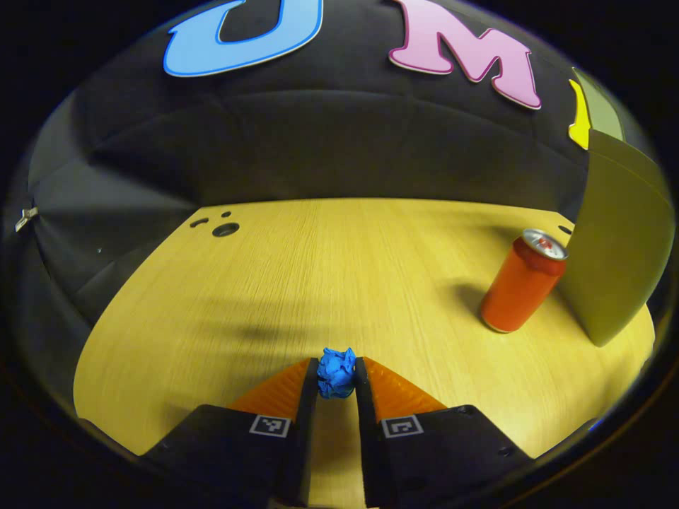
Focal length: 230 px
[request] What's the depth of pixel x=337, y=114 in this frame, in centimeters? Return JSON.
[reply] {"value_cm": 30.6}
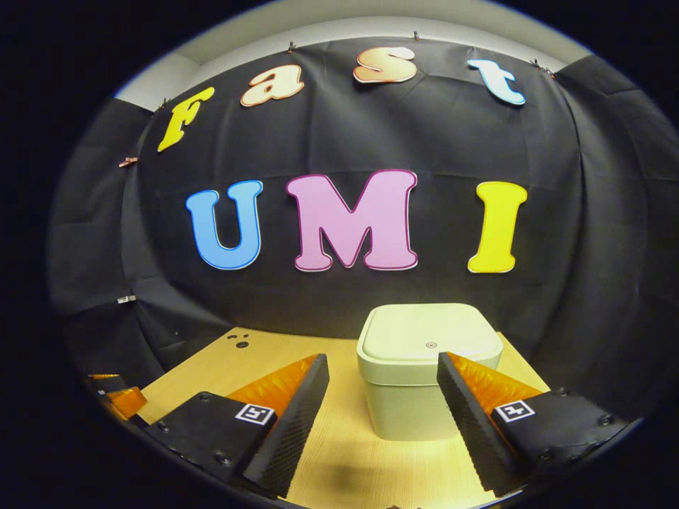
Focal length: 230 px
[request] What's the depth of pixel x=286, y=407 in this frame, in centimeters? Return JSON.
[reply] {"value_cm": 7.6}
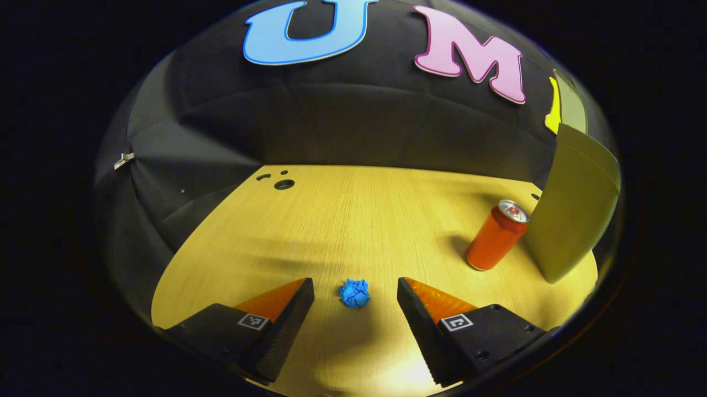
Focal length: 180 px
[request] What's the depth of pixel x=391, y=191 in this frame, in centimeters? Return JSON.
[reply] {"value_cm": 39.2}
